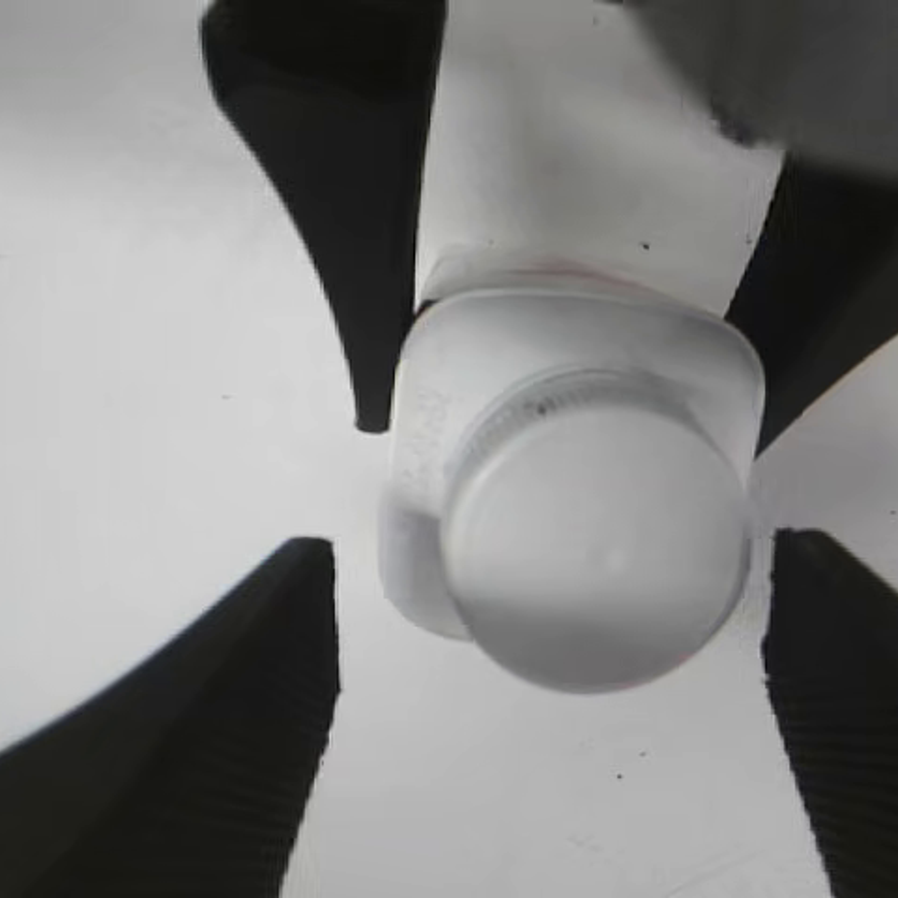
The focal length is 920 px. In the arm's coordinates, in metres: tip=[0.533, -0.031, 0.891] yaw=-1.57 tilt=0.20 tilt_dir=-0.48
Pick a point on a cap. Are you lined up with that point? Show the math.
Cap: at (592, 543)
Where the gripper would land: (558, 607)
Gap right in the picture ≈ 0.004 m
Gap up in the picture ≈ 0.009 m
Picture right, in the arm's axes = (cos(yaw), sin(yaw)) = (cos(-1.57), sin(-1.57)) = (0.001, -1.000)
Picture up, in the arm's axes = (-sin(yaw), cos(yaw)) = (1.000, 0.001)
Move = gap right × picture right + gap up × picture up = 0.004 × (0.001, -1.000) + 0.009 × (1.000, 0.001) = (0.009, -0.004) m
Goal = tip + move = (0.533, -0.031) + (0.009, -0.004) = (0.542, -0.035) m
Distance to move = √(0.009² + (-0.004)²) = 0.010 m
Lined up (within 0.02 m)? 0.010 < 0.02, so yes
